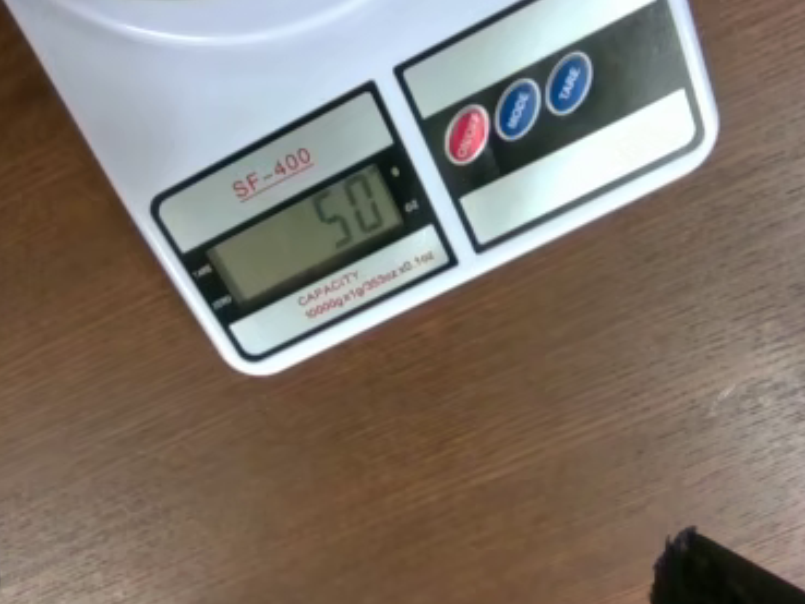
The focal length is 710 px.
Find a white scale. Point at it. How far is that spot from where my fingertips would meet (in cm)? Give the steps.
Where the fingertips would meet: at (330, 566), depth: about 9.5 cm
White scale: at (371, 110), depth: about 18.4 cm
Forward = object depth - fingertip depth = 18.4 - 9.5 = 8.9 cm
Right of the fingertips: about 1.0 cm
Down from the fingertips: about -8.7 cm
Total distance = sqrt(forward^2 + right^2 + down^2) = sqrt(8.9^2 + 1.0^2 + (-8.7)^2) = 12.5 cm
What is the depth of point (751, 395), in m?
0.227
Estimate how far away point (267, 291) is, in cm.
20.1
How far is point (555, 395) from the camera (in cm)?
22.8
